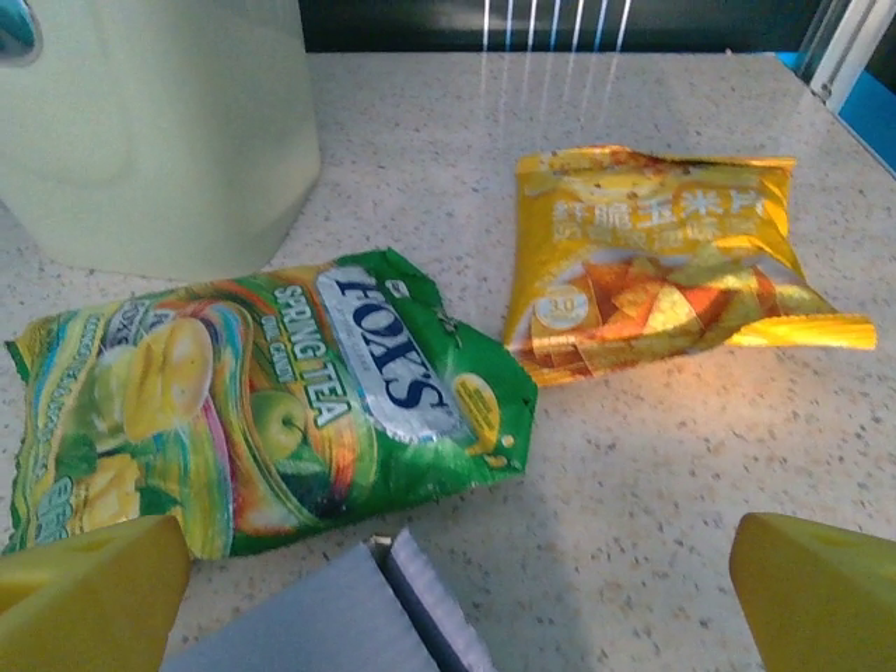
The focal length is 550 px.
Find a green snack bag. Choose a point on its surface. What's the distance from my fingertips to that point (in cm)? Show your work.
Where the fingertips would meet: at (458, 545), depth ≈ 9.3 cm
Green snack bag: at (272, 409), depth ≈ 16.5 cm
Ahead = object depth - fingertip depth = 16.5 - 9.3 = 7.2 cm
Right of the fingertips ≈ -5.5 cm
Down from the fingertips ≈ -1.4 cm
Straight-line distance = √(ahead² + right² + down²) = √(7.2² + (-5.5)² + (-1.4)²) = 9.2 cm
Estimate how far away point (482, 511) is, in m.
0.18
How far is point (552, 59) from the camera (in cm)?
41.7
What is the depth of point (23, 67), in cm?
18.1
